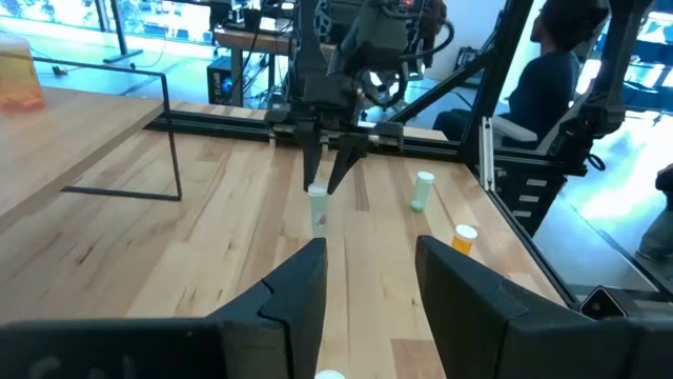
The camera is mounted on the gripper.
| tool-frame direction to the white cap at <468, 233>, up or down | Down. |
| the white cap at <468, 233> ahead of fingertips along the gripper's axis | 28.3 cm. |
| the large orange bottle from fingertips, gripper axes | Left by 33.4 cm; up by 2.8 cm; forward by 25.7 cm. |
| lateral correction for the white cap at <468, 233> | Right. |
